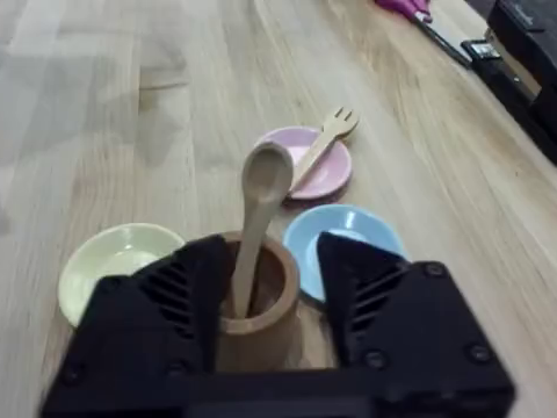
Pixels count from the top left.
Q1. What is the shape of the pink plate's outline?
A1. Round

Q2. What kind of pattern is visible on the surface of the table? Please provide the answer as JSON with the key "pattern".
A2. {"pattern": "wood grain"}

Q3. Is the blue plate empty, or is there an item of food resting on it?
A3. The blue plate is empty.

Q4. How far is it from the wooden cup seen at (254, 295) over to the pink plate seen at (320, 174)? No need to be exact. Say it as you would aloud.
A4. fourteen centimetres

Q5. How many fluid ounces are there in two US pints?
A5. 32 US fluid ounces

